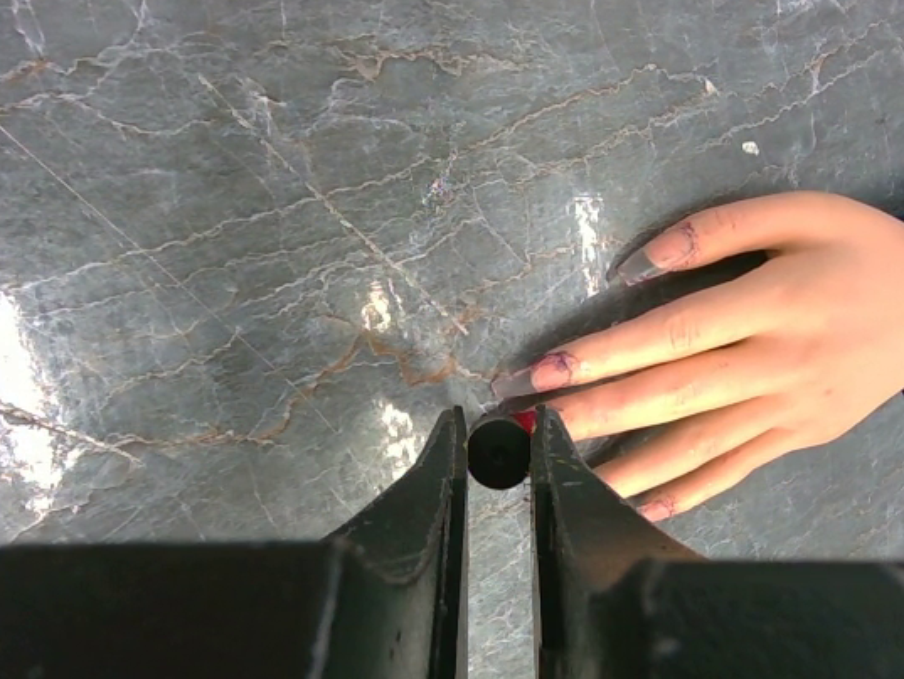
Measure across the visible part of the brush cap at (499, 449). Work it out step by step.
Real size ≈ 1.7 cm
Opposite edges: (499, 417), (499, 489)
Size in the image = 489 - 417 = 72 px
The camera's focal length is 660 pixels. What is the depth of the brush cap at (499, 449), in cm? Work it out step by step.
Distance = focal length × real size / size in the image = 660 × 1.7 / 72 = 15.6 cm
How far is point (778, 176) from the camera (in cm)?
23.8
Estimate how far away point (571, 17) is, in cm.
19.1
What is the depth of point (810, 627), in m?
0.032
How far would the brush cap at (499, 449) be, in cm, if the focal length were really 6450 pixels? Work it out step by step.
Distance = focal length × real size / size in the image = 6450 × 1.7 / 72 = 152.3 cm
